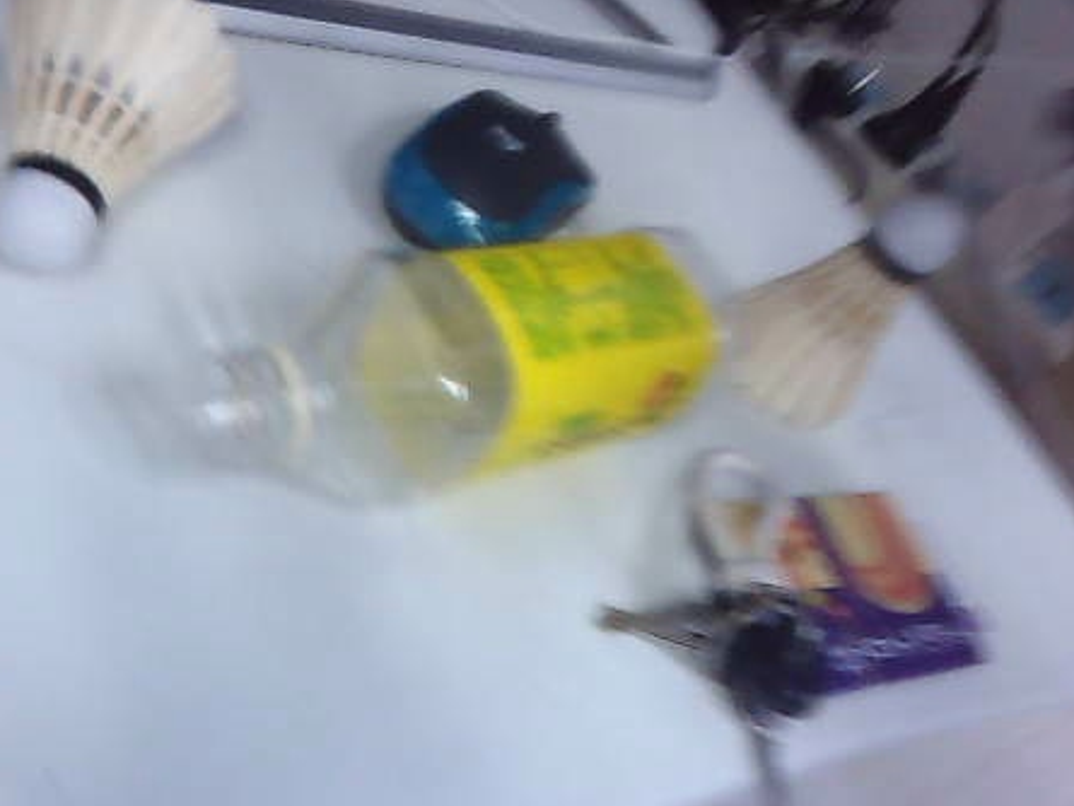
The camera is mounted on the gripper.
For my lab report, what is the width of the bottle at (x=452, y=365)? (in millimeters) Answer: Something like 58 mm.
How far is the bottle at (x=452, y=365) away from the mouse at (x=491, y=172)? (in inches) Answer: They're about 4.5 in apart.
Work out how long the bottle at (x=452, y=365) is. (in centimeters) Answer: I make the bottle at (x=452, y=365) about 16.3 cm.
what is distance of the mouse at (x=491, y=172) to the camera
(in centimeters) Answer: The camera is 35.6 cm from the mouse at (x=491, y=172).
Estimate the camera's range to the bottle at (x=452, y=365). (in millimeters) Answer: Roughly 273 mm from the viewpoint.
